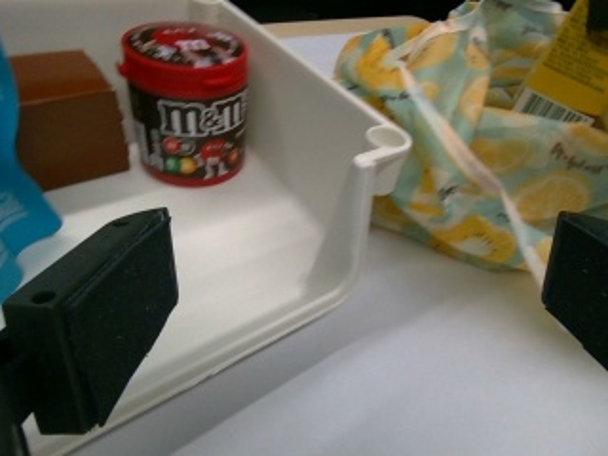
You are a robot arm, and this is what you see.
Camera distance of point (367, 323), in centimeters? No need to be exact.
Maybe 20 cm.
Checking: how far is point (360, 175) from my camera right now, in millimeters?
I'd say 156 mm.
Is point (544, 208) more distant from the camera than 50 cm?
No.
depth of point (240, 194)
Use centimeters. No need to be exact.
I'd say 25 cm.
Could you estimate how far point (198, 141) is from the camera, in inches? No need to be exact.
9 in from the camera.
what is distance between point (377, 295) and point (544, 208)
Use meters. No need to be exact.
Roughly 0.10 m in a straight line.
